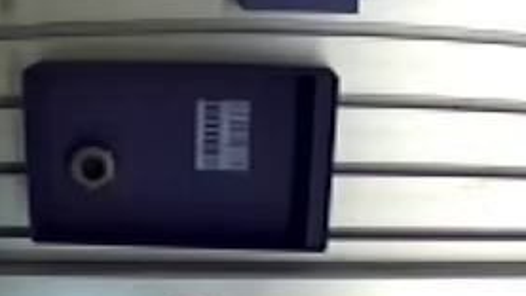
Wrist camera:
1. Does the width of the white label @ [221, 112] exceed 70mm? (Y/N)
N
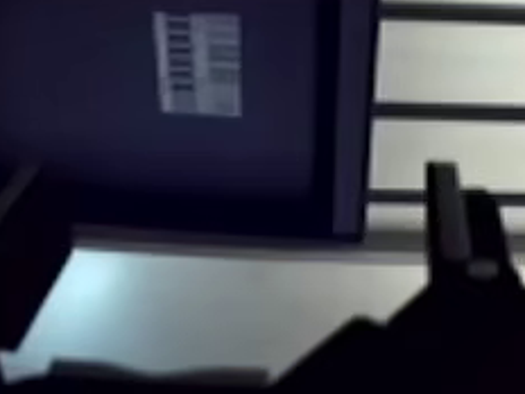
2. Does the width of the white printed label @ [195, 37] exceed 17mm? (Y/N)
Y
